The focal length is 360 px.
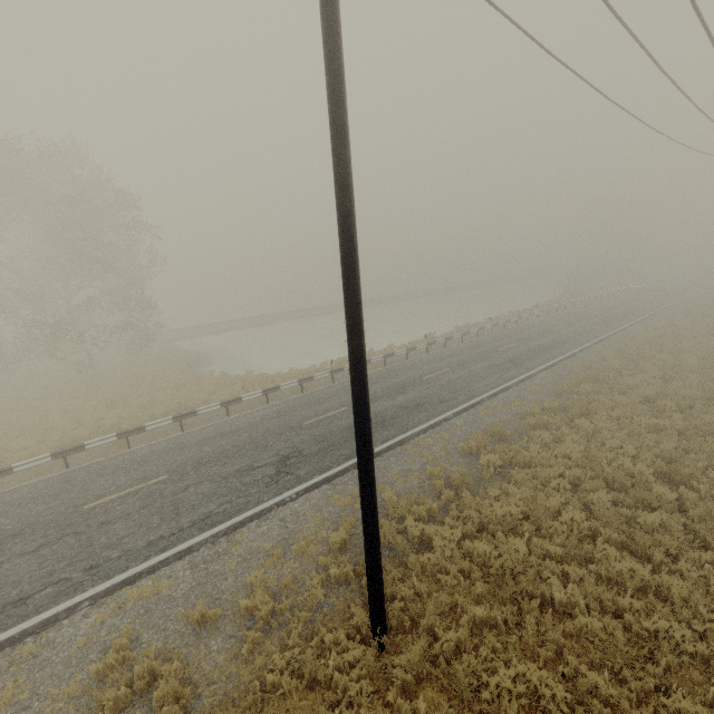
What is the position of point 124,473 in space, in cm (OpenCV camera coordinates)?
(-791, 396, 1213)

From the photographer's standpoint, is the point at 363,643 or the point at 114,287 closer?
the point at 363,643

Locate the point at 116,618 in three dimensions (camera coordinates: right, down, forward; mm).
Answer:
(-4806, 5230, 7137)

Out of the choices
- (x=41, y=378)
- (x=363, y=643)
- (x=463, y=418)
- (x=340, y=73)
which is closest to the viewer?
(x=340, y=73)

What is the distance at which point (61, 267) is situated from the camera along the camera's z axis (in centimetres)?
2536

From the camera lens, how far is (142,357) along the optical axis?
31.5 metres

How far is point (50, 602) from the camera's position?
7422mm

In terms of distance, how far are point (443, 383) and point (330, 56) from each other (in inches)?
616

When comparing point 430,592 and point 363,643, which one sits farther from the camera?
point 430,592

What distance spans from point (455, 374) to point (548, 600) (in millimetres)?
13265

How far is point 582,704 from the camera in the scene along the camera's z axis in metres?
5.21

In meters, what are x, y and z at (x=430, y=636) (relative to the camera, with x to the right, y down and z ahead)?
(1.31, 5.02, 6.41)

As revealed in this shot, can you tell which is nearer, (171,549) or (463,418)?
(171,549)

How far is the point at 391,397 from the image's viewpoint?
1683 cm

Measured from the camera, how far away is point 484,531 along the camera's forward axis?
8742 mm

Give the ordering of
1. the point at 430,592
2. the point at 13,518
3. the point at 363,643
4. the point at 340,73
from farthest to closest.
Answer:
1. the point at 13,518
2. the point at 430,592
3. the point at 363,643
4. the point at 340,73

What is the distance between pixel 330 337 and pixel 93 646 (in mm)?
32044

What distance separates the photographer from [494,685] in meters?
5.21

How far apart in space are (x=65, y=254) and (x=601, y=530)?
31.1m

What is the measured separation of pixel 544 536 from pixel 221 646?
7.24 meters

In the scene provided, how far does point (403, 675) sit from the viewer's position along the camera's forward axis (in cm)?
536

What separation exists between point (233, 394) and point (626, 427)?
17409 mm
